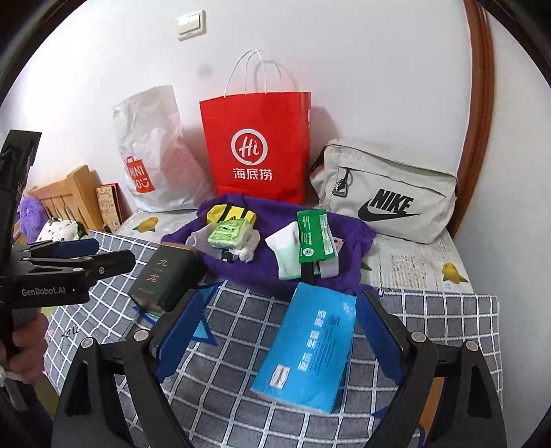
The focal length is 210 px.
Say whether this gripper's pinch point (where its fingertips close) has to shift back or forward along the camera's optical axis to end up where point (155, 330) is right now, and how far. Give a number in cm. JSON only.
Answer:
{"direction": "back", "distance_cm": 5.8}

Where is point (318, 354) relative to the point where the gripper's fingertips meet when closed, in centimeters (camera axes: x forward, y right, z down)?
(7.0, 4.0, 9.2)

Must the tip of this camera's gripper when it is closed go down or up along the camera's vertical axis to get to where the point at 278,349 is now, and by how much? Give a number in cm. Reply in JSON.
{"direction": "down", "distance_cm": 9.0}

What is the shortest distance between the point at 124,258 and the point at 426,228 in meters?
0.517

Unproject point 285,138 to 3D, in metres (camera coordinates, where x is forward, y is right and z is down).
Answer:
(0.400, 0.011, -0.196)

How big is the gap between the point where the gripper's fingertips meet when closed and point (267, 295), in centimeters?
20.7

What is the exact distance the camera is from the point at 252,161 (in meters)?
0.448

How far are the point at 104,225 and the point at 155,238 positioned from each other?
0.429 m

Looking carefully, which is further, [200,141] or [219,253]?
[200,141]

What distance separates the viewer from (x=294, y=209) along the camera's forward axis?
46.5 cm

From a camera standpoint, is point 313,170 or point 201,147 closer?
point 313,170

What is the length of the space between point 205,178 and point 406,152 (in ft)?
1.645

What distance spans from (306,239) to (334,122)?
335 millimetres

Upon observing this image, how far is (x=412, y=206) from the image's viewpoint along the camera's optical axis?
0.381 metres

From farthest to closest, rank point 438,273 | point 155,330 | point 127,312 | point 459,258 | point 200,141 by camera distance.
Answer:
1. point 200,141
2. point 459,258
3. point 438,273
4. point 127,312
5. point 155,330

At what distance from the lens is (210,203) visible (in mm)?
468

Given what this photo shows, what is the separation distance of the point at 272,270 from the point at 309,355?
0.588 feet

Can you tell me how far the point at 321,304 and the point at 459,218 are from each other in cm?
59.8

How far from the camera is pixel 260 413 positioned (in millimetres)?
186

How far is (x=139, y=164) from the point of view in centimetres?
39.8

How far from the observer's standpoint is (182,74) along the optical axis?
16.73 inches

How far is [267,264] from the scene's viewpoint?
372mm

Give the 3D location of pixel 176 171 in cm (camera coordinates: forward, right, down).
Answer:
(44.4, -24.4, -15.0)

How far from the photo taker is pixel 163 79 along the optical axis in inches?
17.04

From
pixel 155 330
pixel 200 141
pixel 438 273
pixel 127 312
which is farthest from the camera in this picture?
pixel 200 141

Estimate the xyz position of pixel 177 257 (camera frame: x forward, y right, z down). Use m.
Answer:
(0.311, -0.163, 0.037)

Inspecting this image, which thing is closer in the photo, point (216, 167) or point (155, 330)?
point (155, 330)
